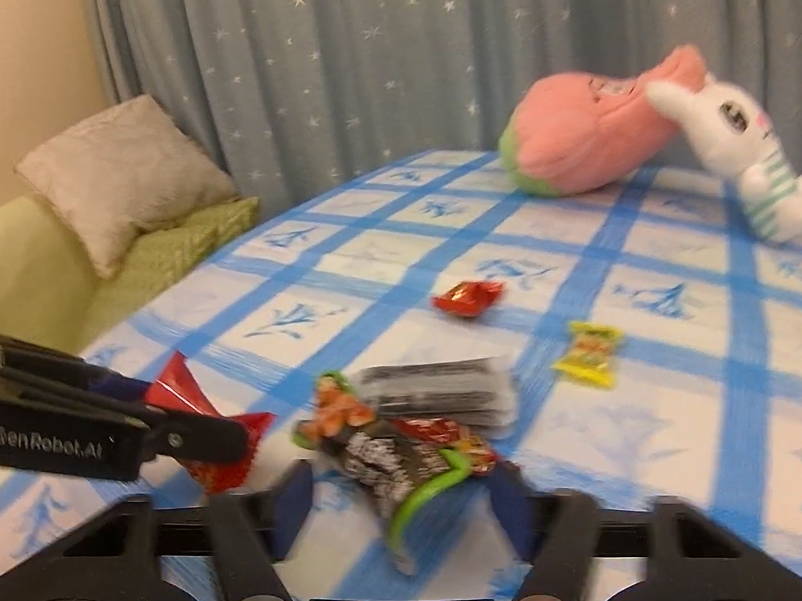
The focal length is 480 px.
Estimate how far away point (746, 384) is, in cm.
20.8
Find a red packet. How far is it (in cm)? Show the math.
Location: (467, 299)
Edge pixels: (432, 299), (496, 299)
Apparent span = 496 - 432 = 64 px
Real span ≈ 4.3 cm
Distance from the camera = focal length · real span / apparent span = 480 · 4.3 / 64 = 32.2 cm
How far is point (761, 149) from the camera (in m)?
0.292
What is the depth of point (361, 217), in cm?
48.1
